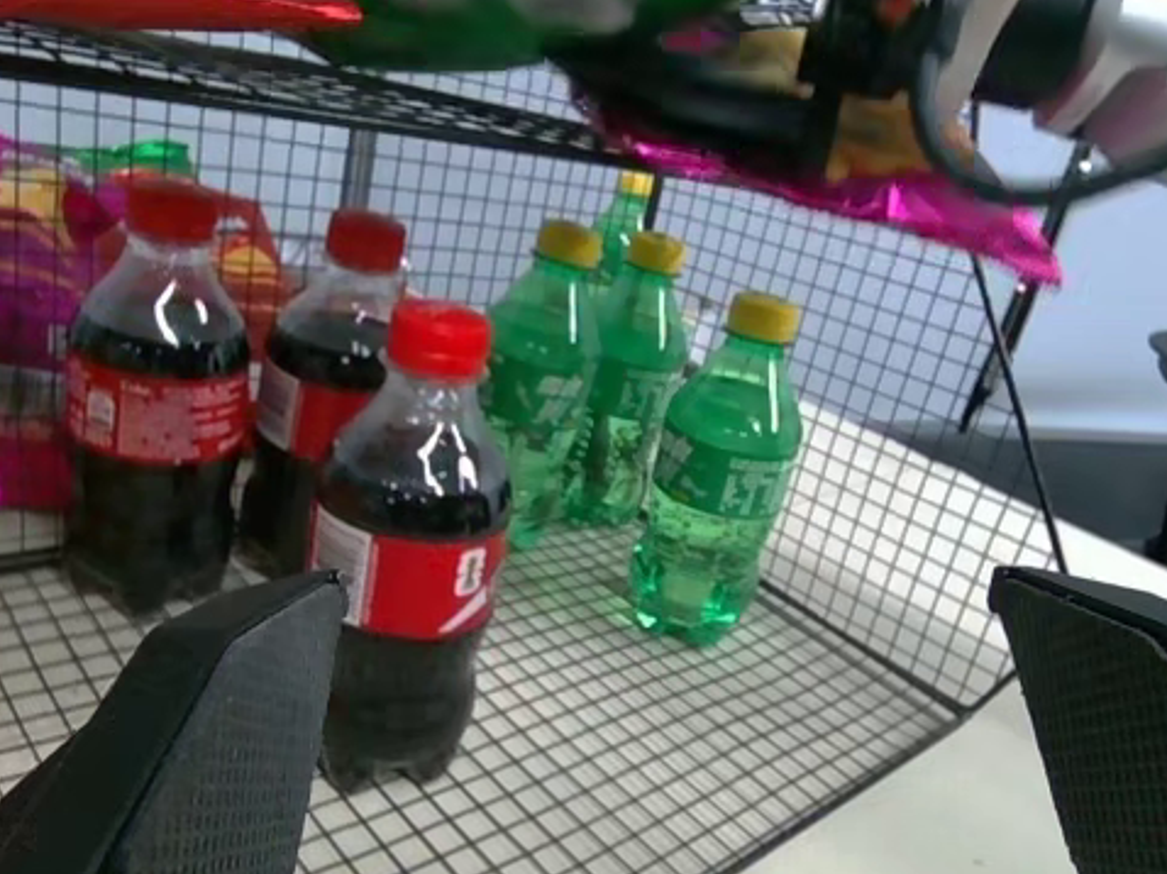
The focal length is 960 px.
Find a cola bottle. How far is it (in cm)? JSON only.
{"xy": [413, 482], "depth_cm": 27.3}
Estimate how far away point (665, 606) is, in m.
0.434
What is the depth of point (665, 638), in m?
0.446
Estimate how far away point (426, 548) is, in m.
0.275
